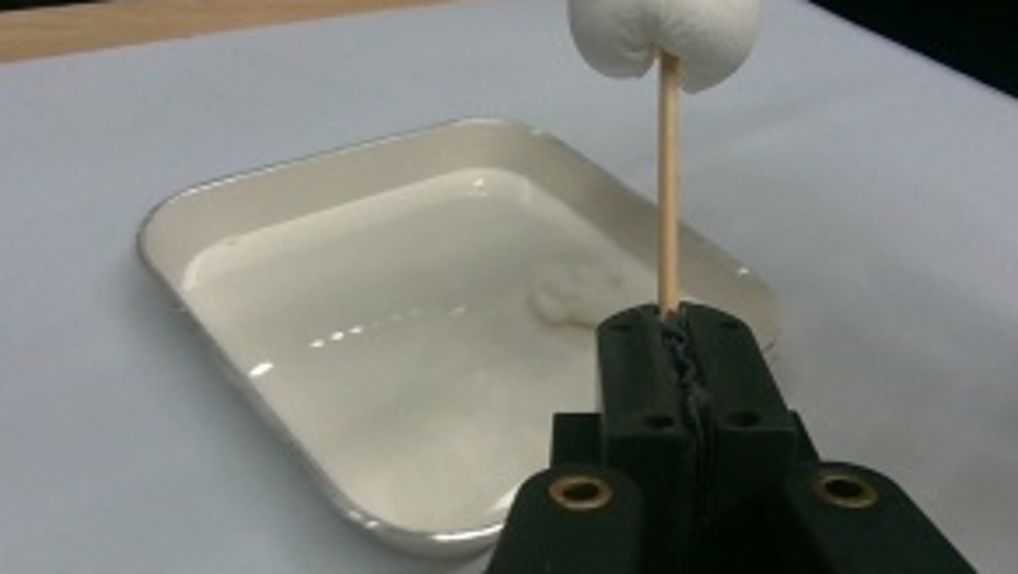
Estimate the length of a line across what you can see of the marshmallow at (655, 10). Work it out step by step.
Actual size: about 3.0 cm
Opposite edges: (571, 10), (757, 10)
Size in the image = 757 - 571 = 186 px
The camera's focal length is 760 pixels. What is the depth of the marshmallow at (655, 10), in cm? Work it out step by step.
Distance from the camera = focal length * actual size / size in the image = 760 * 3.0 / 186 = 12.3 cm
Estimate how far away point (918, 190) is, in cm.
36.2
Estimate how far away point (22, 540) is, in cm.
15.9
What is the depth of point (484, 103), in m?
0.34
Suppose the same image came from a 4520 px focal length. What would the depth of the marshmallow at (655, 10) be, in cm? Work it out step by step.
Distance from the camera = focal length * actual size / size in the image = 4520 * 3.0 / 186 = 72.9 cm
